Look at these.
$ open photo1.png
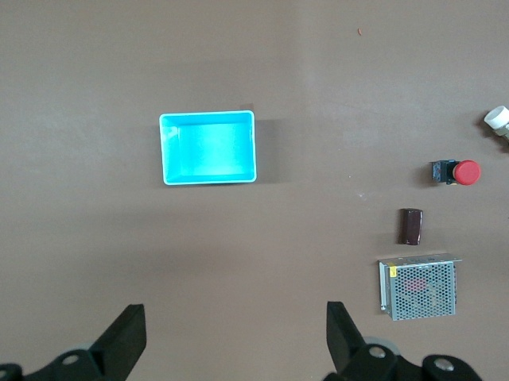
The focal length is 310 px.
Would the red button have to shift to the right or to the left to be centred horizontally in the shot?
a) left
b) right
a)
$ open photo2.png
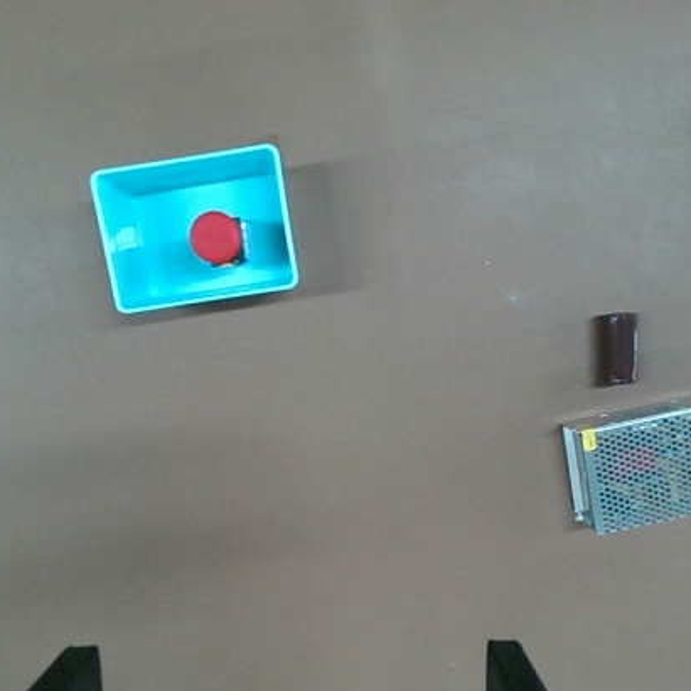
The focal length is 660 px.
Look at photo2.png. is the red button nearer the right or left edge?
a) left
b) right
a)
